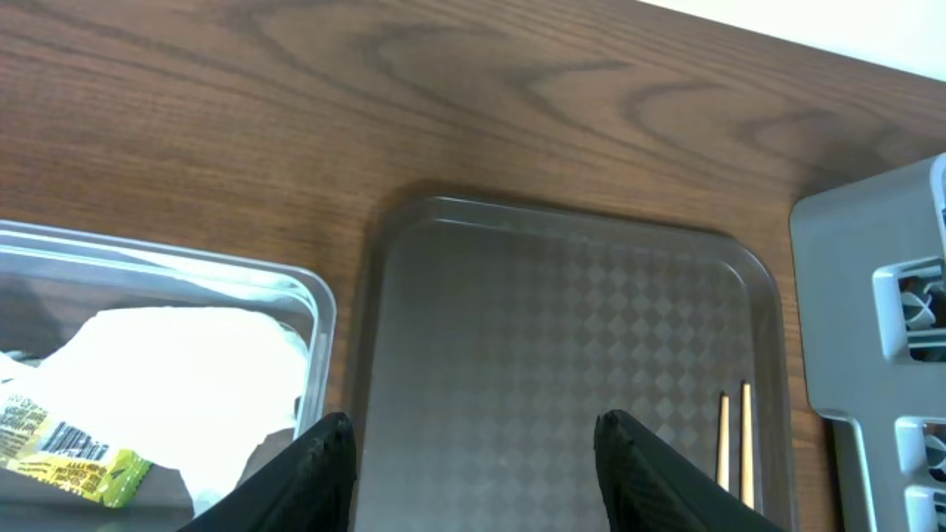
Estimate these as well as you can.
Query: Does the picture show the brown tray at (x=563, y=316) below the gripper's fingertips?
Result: No.
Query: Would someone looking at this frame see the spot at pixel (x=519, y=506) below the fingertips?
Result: Yes.
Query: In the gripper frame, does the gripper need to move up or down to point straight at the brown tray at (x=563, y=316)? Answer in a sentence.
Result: Move down.
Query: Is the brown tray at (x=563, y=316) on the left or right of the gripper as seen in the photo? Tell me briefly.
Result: Easy: right.
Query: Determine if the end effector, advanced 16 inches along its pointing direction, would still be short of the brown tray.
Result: no
